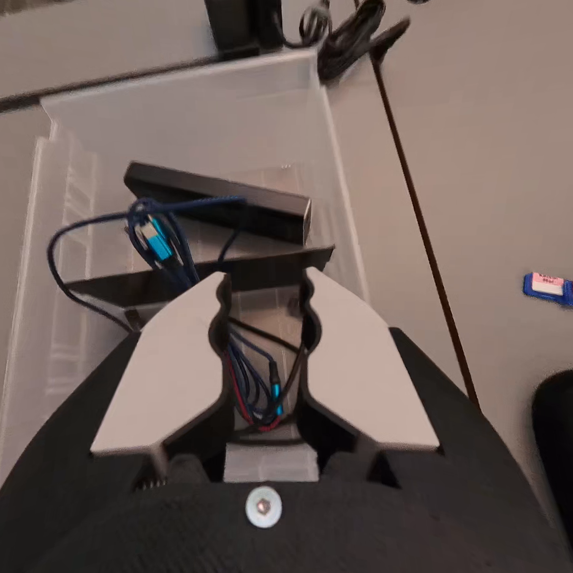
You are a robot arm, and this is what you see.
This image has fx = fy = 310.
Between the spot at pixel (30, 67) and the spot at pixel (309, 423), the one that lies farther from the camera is the spot at pixel (30, 67).
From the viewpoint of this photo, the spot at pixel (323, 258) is 22.5cm away.
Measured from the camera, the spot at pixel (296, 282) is 26.9cm away.
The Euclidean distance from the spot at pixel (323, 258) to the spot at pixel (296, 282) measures 5.0cm.
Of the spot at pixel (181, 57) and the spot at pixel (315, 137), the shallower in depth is the spot at pixel (315, 137).
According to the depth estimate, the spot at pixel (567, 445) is 23.8cm from the camera.
